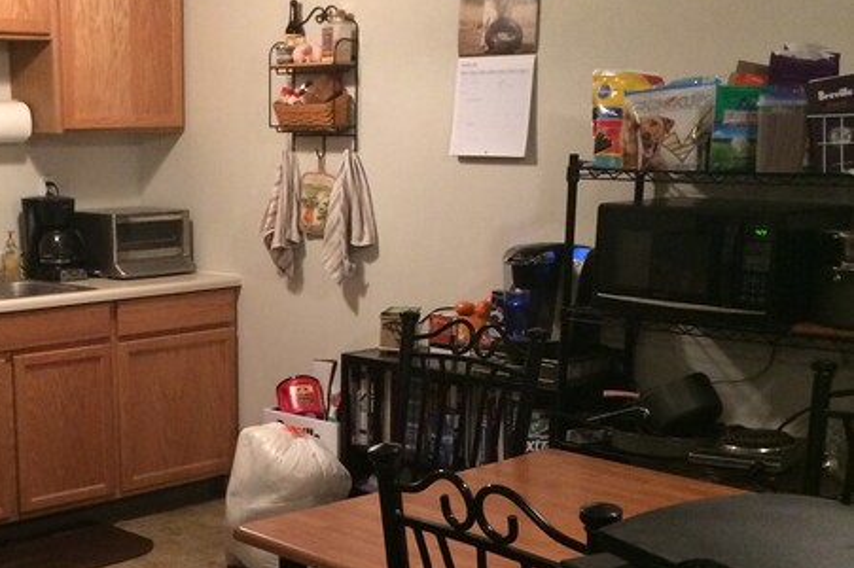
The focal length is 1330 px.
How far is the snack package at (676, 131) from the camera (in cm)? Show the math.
Edge pixels: (623, 125), (713, 125)
True size: about 22.7 cm
Size in the image = 713 - 623 = 90 px
Depth = focal length * true size / size in the image = 1330 * 22.7 / 90 = 335.5 cm
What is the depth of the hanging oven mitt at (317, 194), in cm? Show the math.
Edge pixels: (322, 148), (307, 240)
True size: about 33.7 cm
Size in the image = sqrt((322 - 307)^2 + (240 - 148)^2) = 93 px
Depth = focal length * true size / size in the image = 1330 * 33.7 / 93 = 481.9 cm
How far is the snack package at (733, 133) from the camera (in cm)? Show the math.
Edge pixels: (740, 85), (730, 172)
True size: about 21.3 cm
Size in the image = sqrt((740 - 730)^2 + (172 - 85)^2) = 88 px
Depth = focal length * true size / size in the image = 1330 * 21.3 / 88 = 321.9 cm
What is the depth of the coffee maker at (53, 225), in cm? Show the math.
Edge pixels: (47, 181), (61, 280)
True size: about 38.6 cm
Size in the image = sqrt((61 - 47)^2 + (280 - 181)^2) = 100 px
Depth = focal length * true size / size in the image = 1330 * 38.6 / 100 = 513.4 cm
